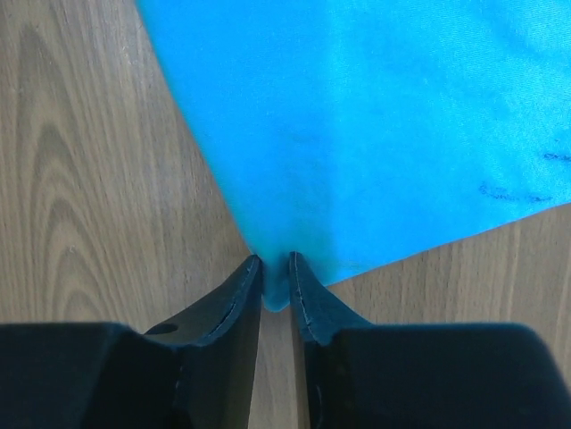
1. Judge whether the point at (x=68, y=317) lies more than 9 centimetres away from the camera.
Yes
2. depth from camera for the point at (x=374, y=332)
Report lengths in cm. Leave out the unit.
3
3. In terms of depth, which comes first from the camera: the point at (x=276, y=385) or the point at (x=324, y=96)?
point at (x=324, y=96)
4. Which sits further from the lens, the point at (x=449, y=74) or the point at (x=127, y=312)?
point at (x=127, y=312)
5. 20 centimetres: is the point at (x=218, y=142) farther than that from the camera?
No
